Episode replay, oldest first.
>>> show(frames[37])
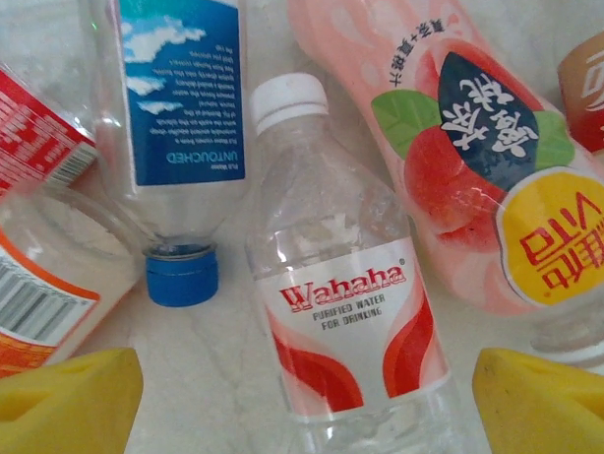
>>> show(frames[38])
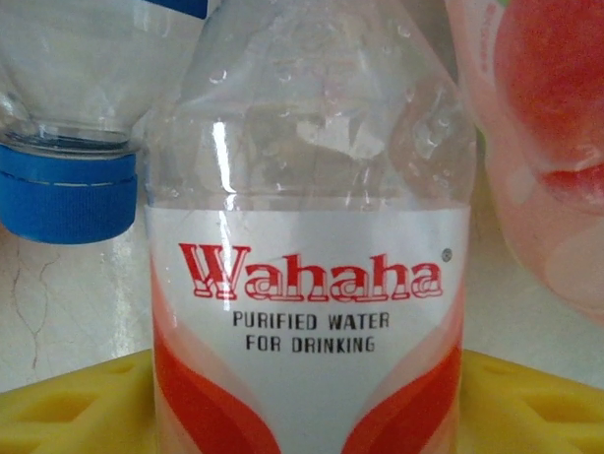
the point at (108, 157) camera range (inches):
4
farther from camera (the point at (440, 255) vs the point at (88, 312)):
point at (88, 312)
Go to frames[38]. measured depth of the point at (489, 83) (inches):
3
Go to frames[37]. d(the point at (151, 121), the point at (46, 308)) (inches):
3
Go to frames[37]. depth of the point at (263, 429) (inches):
7
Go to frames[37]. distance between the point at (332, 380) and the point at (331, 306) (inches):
1
